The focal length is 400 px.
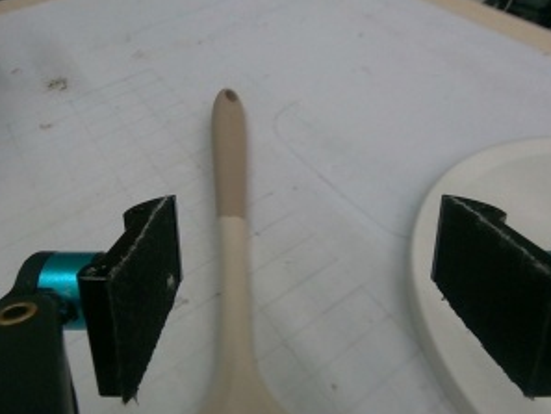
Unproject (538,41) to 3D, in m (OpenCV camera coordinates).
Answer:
(0.225, -0.141, 0.348)

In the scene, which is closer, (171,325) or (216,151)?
(171,325)

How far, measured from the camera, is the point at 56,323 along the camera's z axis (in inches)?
2.41

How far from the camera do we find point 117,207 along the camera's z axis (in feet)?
0.794

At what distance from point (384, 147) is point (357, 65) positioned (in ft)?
0.324

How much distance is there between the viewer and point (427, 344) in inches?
6.95

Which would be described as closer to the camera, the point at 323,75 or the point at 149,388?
the point at 149,388

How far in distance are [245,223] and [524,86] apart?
0.779 ft

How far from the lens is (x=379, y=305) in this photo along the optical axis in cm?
19.6

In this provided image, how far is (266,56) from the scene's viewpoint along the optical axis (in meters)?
0.343

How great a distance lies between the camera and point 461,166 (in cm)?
23.6

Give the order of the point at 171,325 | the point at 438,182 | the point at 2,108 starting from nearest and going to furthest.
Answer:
the point at 171,325 → the point at 438,182 → the point at 2,108

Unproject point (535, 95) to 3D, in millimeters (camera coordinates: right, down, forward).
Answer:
(188, -81, 295)

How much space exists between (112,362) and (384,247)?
17.1 centimetres

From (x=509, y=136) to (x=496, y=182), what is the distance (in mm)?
61

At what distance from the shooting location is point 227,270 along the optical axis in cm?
20.7

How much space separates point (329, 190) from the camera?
244mm

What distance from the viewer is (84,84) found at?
1.079 feet

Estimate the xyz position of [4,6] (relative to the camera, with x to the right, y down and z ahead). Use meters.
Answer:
(-0.312, -0.231, 0.454)

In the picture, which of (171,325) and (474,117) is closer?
(171,325)

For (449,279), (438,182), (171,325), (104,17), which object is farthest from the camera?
(104,17)

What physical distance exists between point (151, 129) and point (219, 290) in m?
0.143
